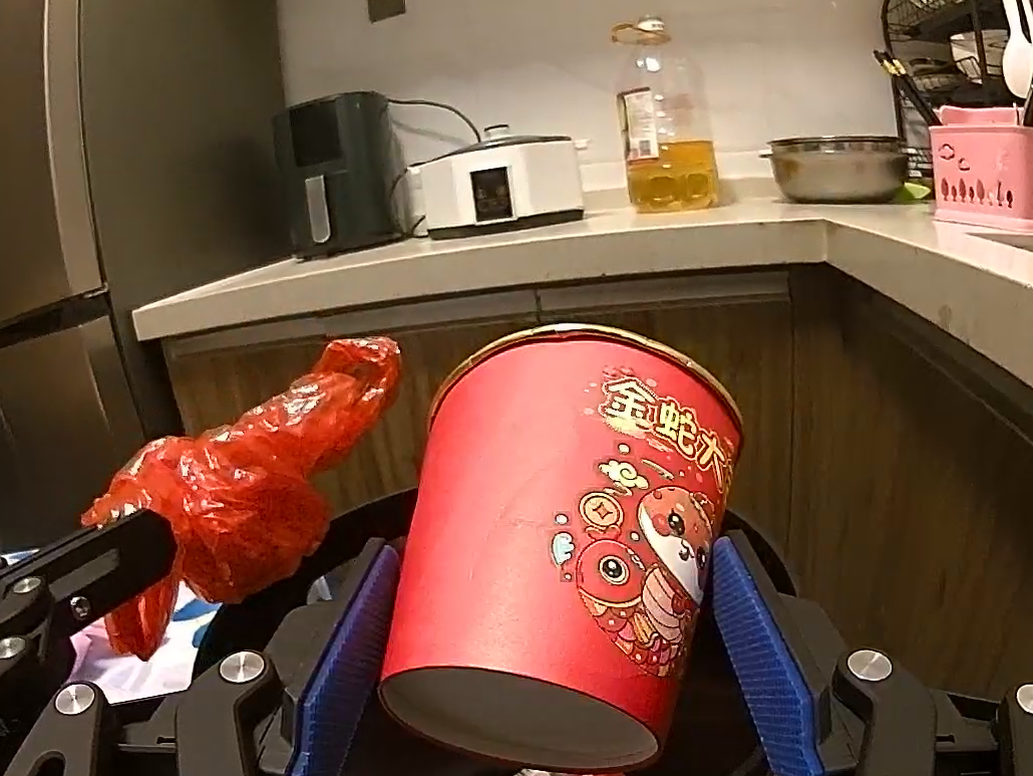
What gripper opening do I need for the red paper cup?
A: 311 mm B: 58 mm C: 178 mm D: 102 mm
B: 58 mm
